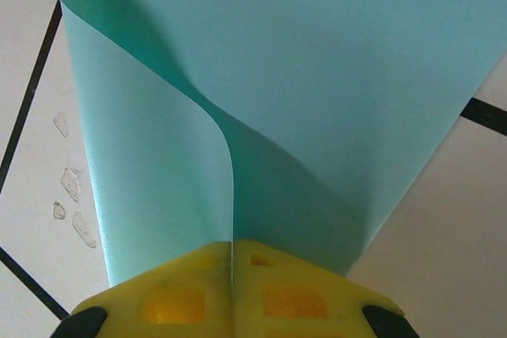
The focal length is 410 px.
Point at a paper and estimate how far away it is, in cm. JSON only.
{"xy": [306, 13], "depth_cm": 8.8}
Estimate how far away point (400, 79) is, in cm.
8.1
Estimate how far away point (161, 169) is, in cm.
10.2
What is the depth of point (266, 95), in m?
0.092
